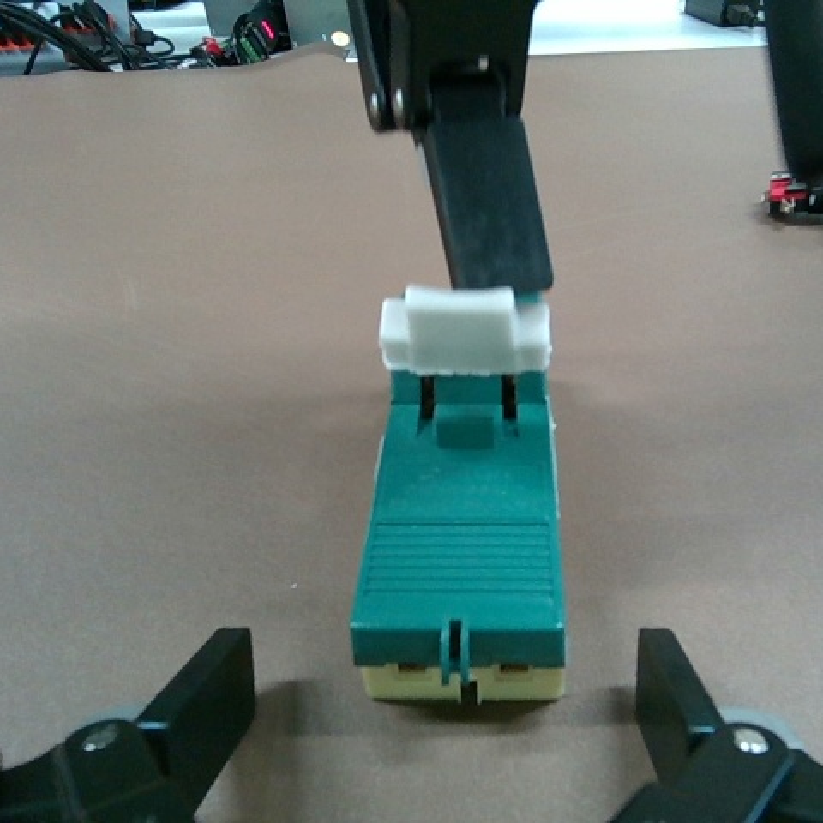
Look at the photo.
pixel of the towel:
Not in the image.
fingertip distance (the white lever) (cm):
8.3
